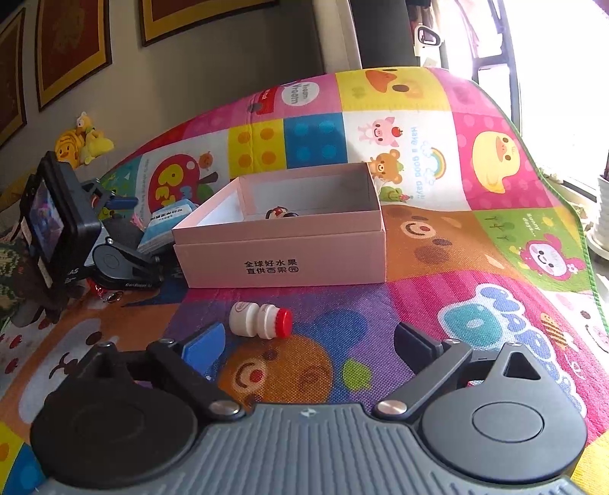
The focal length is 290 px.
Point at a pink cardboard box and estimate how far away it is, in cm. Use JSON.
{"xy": [227, 245], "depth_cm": 24.5}
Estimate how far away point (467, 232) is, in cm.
35.4
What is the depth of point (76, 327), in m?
0.239
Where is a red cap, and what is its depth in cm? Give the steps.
Location: (284, 315)
Edges: (282, 337), (284, 308)
Apparent size = √((284 - 282)² + (337 - 308)²) = 29 px
Real size ≈ 2.1 cm
Depth = focal length × real size / apparent size = 290 × 2.1 / 29 = 21.0 cm
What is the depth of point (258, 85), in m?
1.102
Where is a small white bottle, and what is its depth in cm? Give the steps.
Location: (267, 322)
Edges: (229, 318), (292, 323)
Apparent size = √((292 - 229)² + (323 - 318)²) = 63 px
Real size ≈ 4.6 cm
Depth = focal length × real size / apparent size = 290 × 4.6 / 63 = 21.2 cm
